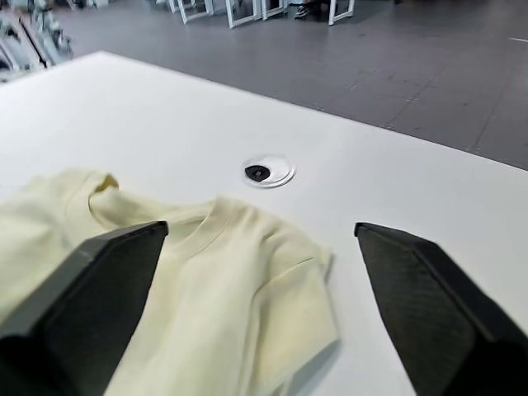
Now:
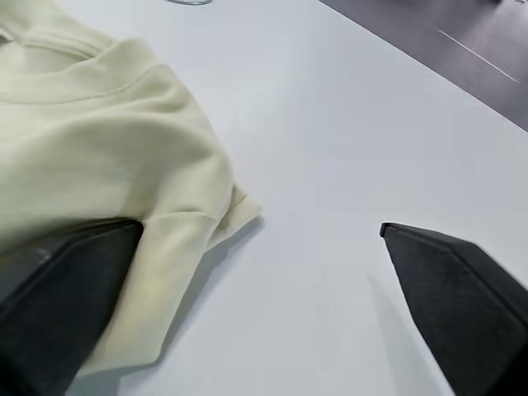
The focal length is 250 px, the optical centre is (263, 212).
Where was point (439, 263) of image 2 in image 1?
on the gripper
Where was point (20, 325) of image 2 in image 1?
on the gripper
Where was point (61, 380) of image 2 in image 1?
on the gripper
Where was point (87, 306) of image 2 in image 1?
on the gripper
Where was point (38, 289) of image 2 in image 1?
on the gripper
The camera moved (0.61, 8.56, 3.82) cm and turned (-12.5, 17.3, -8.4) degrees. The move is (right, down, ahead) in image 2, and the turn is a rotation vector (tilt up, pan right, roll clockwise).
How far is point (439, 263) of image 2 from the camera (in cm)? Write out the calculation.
Same point in image 1: it moves with the camera, so can't triangulate
Estimated depth ≈ 6.7 cm
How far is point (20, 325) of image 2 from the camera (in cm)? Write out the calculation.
Same point in image 1: it moves with the camera, so can't triangulate
Estimated depth ≈ 4.9 cm
